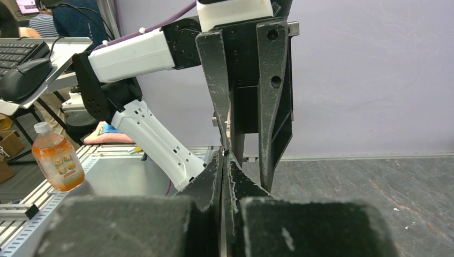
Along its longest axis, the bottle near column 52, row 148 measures 7.8 in.
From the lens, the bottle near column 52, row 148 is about 23.3 in away.
